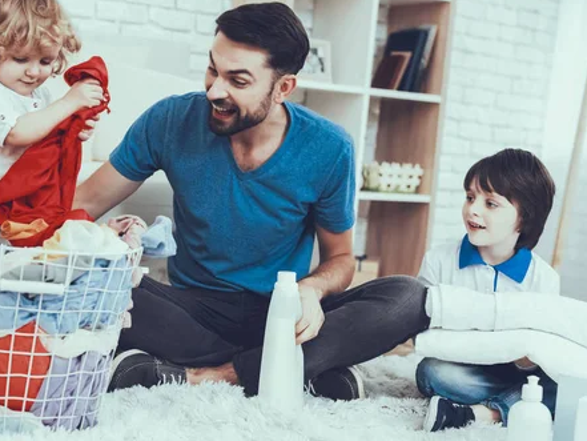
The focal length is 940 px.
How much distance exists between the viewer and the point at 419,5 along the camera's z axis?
3.66 m

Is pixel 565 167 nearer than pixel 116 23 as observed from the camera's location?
No

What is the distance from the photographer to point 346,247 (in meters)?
2.05

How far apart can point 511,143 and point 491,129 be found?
0.14m

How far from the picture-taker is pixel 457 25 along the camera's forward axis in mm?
4015

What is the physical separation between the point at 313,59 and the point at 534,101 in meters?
1.34

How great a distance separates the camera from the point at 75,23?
3.12 metres

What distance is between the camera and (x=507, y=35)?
4.16m

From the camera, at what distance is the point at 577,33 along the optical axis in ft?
14.1

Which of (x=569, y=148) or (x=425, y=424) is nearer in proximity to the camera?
(x=425, y=424)

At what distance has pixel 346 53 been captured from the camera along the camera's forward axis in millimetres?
3487

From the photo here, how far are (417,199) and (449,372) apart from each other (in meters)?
1.68

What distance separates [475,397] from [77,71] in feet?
3.33

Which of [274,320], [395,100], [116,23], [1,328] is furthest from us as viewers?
[395,100]

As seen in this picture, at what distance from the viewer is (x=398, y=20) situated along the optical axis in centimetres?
378

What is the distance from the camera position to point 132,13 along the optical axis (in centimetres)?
323

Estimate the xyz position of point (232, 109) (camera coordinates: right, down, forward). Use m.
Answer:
(-0.12, -0.22, 1.88)

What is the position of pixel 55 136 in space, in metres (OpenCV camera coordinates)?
(-0.43, -0.15, 1.66)

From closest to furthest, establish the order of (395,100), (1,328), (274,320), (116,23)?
(1,328) → (274,320) → (116,23) → (395,100)

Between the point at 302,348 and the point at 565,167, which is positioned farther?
the point at 565,167

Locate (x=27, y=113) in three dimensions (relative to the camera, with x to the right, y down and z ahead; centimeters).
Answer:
(-47, -19, 165)

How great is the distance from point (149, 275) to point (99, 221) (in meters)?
0.19

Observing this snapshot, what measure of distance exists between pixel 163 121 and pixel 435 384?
795 millimetres
